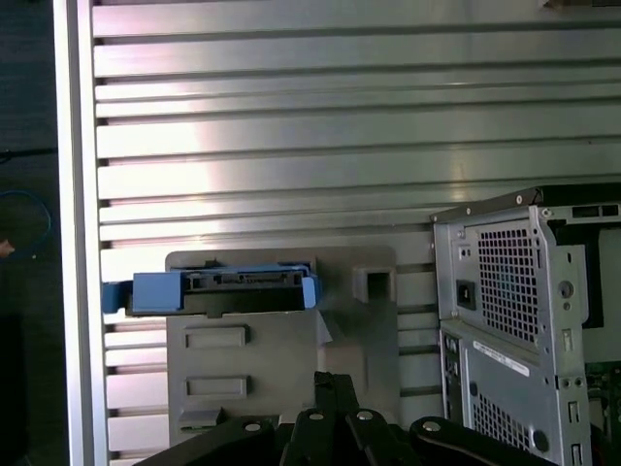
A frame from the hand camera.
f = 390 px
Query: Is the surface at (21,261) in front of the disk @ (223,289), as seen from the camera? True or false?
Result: false
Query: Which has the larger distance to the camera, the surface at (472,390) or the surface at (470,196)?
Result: the surface at (470,196)
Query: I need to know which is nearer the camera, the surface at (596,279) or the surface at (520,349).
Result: the surface at (596,279)
